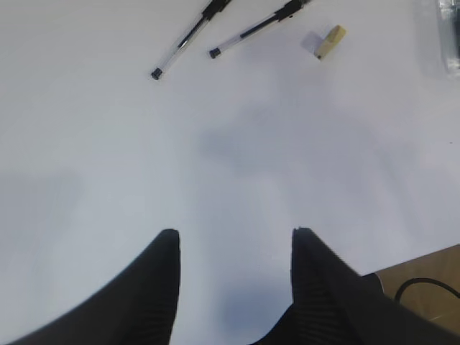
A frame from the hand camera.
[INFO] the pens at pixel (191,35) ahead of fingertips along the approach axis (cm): 27.5
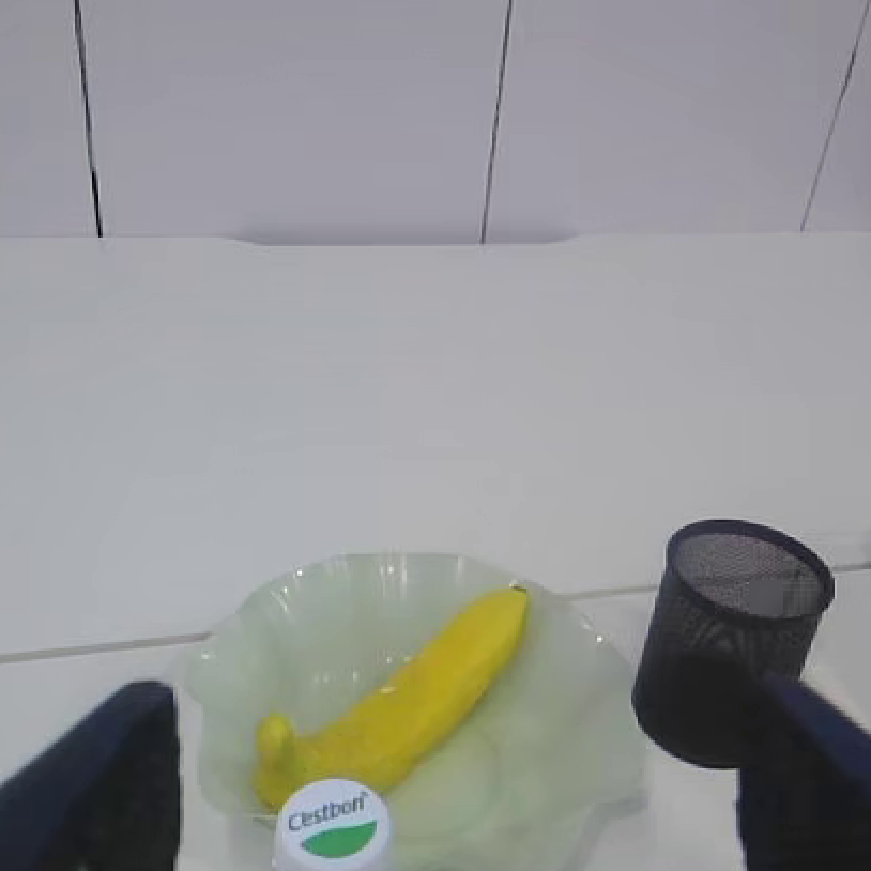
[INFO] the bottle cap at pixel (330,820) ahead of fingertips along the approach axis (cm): 13.8
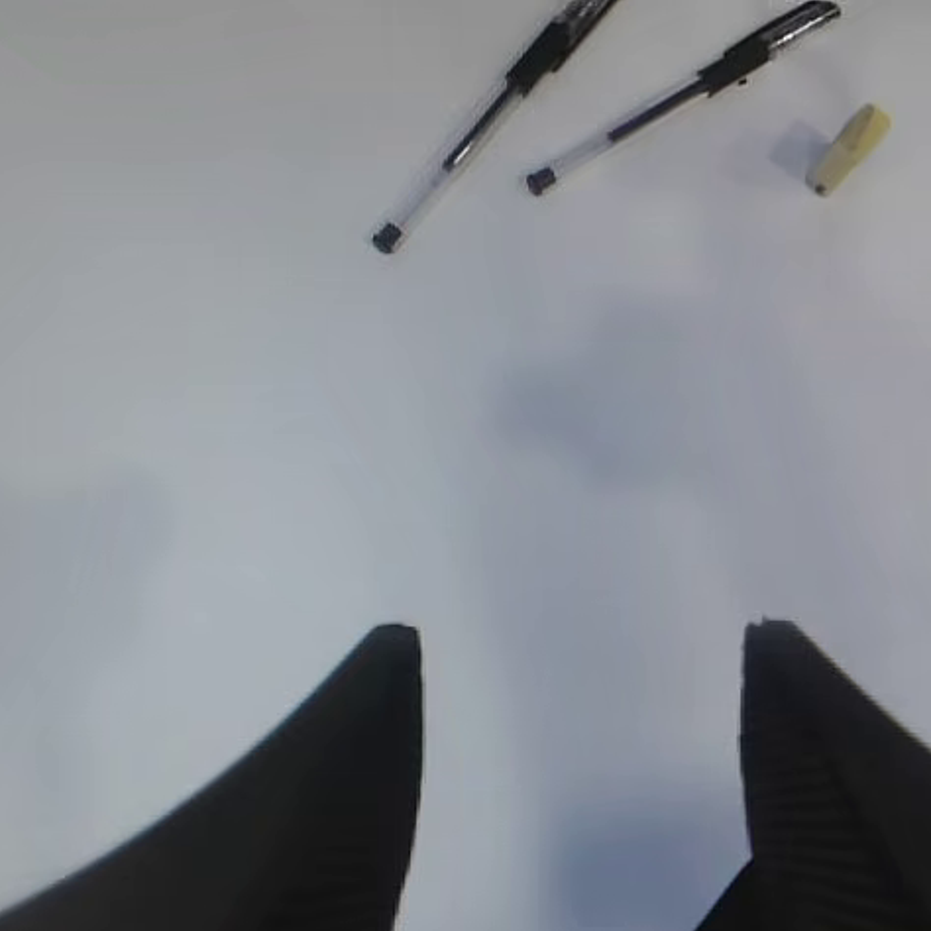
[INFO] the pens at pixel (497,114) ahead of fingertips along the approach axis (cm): 28.6
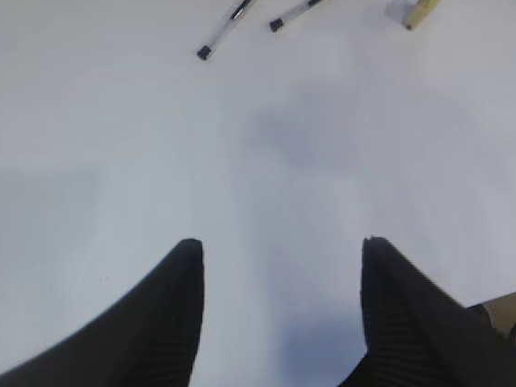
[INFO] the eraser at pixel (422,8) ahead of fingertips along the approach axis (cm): 26.8
